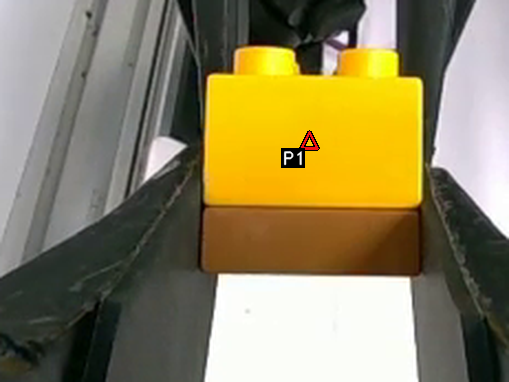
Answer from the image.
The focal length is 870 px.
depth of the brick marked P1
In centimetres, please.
13.2 cm
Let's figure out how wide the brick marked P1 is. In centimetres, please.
2.0 cm
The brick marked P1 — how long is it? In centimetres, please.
3.3 cm
